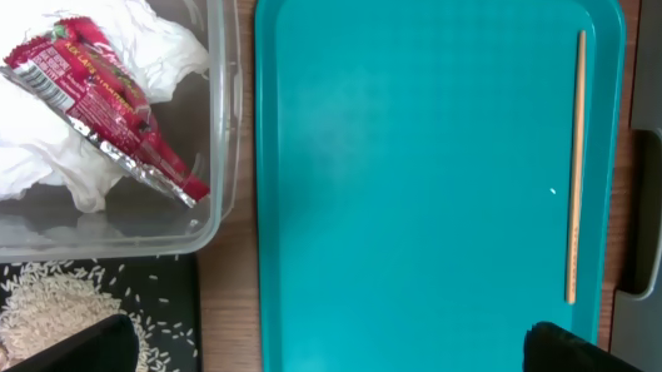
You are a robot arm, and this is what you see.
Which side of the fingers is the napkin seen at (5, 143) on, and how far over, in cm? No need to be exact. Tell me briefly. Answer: 21 cm to the left to line up with the napkin seen at (5, 143).
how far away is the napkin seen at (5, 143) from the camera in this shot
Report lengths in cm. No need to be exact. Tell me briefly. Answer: 25 cm, roughly.
